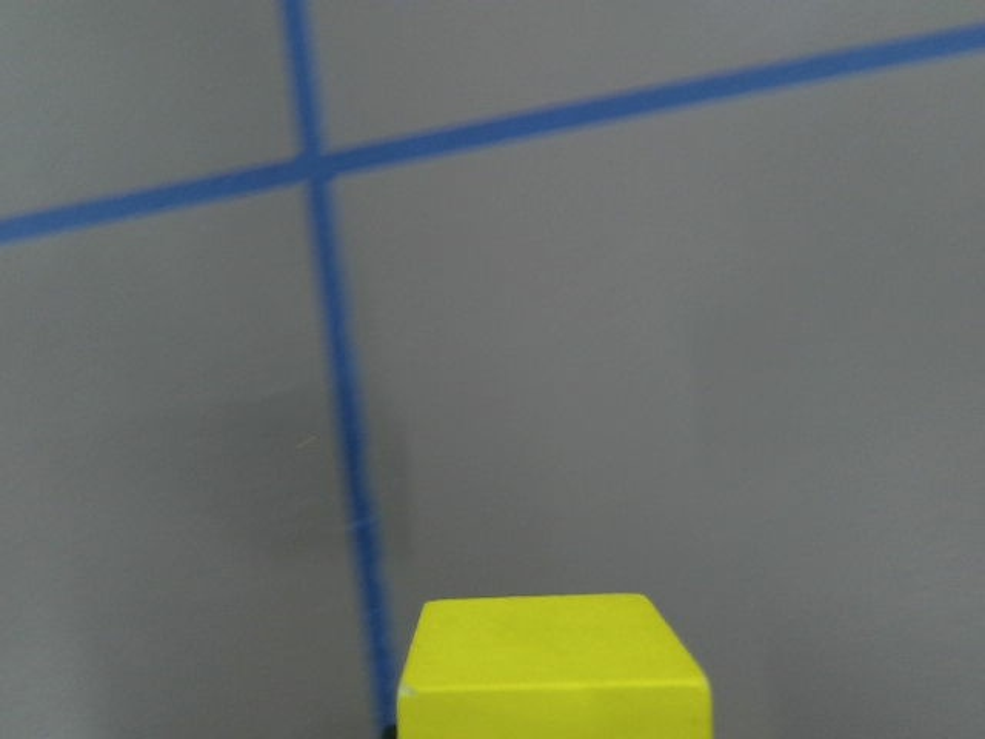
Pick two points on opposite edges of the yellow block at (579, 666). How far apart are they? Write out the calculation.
Physical size ≈ 5.0 cm
Edge pixels: (407, 666), (697, 666)
Size in pixels = 697 − 407 = 290 px
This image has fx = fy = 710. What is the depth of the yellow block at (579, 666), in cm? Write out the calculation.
Depth = focal length × physical size ÷ size in pixels = 710 × 5.0 ÷ 290 = 12.2 cm
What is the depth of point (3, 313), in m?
0.288
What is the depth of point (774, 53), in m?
0.279
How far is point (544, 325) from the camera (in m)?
0.280
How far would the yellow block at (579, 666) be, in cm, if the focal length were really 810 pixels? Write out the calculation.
Depth = focal length × physical size ÷ size in pixels = 810 × 5.0 ÷ 290 = 14.0 cm
